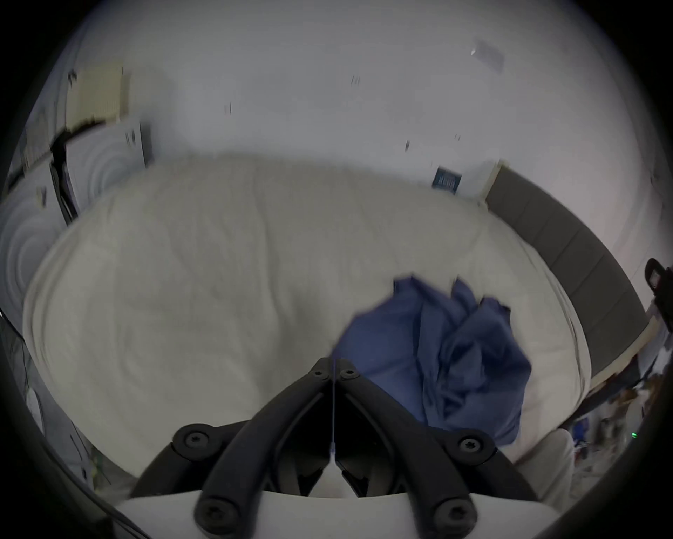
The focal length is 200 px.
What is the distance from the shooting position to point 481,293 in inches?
14.65

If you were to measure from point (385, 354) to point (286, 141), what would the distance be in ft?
3.449

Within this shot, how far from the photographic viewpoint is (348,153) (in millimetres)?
928

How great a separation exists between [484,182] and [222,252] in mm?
1413

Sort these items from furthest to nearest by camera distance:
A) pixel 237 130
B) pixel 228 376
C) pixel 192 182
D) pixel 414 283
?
pixel 237 130 → pixel 192 182 → pixel 414 283 → pixel 228 376

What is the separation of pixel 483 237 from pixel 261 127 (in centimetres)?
112.2

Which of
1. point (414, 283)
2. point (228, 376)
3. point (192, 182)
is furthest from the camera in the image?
point (192, 182)

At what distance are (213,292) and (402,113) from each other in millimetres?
1088

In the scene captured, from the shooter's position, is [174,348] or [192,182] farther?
[192,182]

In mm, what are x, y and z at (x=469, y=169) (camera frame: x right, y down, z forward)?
(798, -606, 928)

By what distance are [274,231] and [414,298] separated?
11.51 inches

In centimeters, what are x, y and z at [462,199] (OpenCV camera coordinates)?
(69.4, -39.1, 92.0)

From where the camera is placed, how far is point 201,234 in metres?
0.341

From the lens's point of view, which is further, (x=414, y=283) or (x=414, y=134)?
(x=414, y=134)

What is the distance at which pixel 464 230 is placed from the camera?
1.918ft

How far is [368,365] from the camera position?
0.226 m

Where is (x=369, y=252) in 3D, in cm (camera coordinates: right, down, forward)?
(6.5, -3.7, 39.3)

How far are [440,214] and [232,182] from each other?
70.5cm

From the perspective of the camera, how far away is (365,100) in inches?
28.71

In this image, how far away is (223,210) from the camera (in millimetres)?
409

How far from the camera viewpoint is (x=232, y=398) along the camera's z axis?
0.171m

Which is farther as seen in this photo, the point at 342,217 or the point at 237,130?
the point at 237,130

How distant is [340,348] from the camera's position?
241mm
